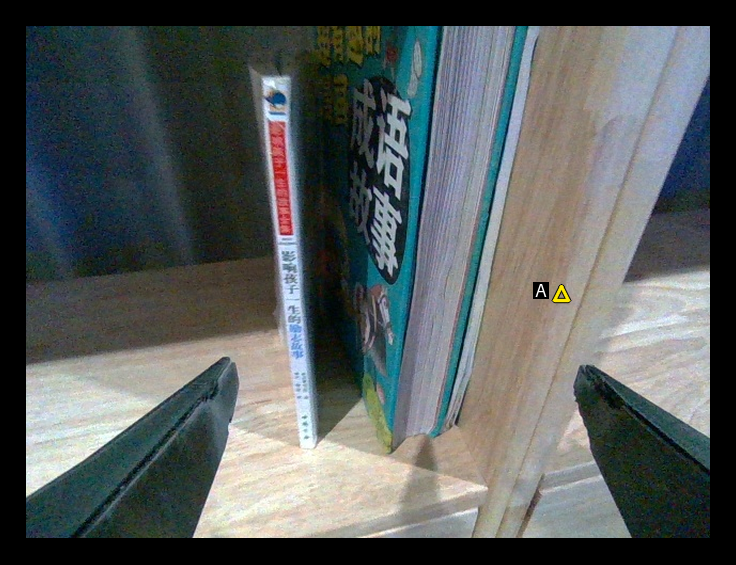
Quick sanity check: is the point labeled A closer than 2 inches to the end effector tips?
Nope.
